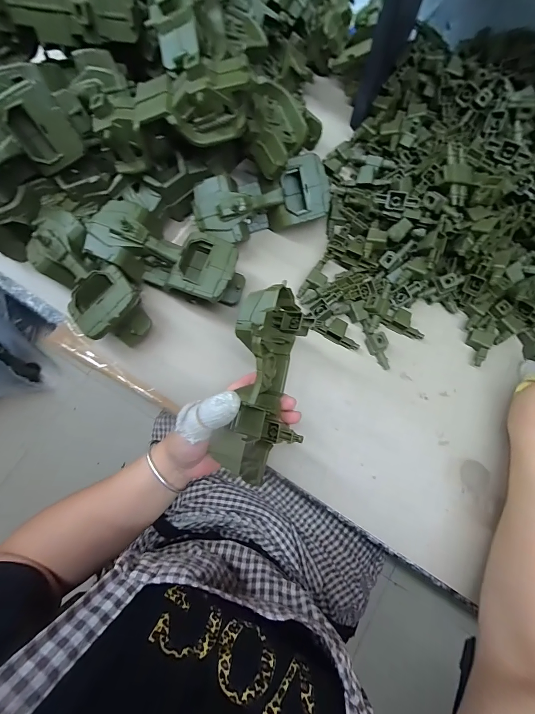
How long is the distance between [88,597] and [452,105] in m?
0.687

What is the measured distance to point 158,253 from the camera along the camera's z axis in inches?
14.93

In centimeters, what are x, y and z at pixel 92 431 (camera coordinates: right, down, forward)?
(-63.0, 26.6, 115.2)

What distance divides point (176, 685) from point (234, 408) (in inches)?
7.05

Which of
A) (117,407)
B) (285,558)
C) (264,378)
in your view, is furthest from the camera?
(117,407)

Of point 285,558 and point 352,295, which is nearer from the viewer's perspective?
point 352,295

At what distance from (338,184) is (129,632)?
0.545 m

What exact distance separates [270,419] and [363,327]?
0.191 meters

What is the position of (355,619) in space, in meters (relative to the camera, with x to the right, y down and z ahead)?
(0.134, 0.403, 0.490)

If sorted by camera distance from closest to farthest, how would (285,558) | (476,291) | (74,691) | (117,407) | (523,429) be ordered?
(74,691) < (523,429) < (476,291) < (285,558) < (117,407)

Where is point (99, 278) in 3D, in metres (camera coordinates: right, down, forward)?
(-0.194, -0.091, 0.369)

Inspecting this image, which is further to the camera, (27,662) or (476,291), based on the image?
(476,291)

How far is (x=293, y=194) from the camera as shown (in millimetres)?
440

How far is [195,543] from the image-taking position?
37.2 centimetres

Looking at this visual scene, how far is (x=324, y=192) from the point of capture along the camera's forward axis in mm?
420

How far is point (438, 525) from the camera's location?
0.367 metres

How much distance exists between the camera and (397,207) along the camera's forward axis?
405mm

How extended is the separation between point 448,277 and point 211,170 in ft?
1.083

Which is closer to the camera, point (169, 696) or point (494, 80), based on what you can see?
point (169, 696)

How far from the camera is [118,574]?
0.777 ft

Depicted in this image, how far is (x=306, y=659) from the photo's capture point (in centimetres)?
25.4

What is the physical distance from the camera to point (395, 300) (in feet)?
1.387

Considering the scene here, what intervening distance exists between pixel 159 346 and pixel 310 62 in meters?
0.524
